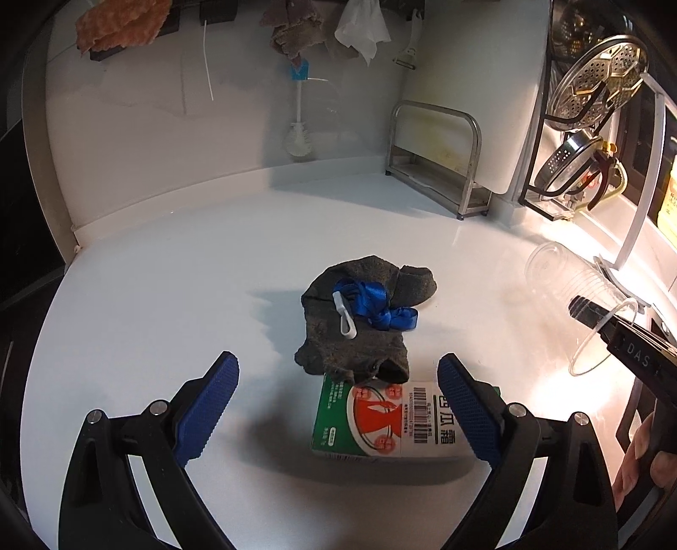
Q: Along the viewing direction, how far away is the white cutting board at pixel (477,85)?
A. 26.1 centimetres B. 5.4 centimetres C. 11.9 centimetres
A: A.
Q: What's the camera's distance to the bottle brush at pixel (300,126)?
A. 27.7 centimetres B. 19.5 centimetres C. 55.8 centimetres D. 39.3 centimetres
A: D.
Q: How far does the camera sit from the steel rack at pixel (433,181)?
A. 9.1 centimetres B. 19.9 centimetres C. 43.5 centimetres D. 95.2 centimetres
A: C.
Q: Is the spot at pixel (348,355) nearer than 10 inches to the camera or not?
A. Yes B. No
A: A.
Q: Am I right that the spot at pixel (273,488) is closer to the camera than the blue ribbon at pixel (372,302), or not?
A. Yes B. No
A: A.
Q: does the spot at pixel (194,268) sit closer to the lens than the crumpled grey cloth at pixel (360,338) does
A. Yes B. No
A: B.
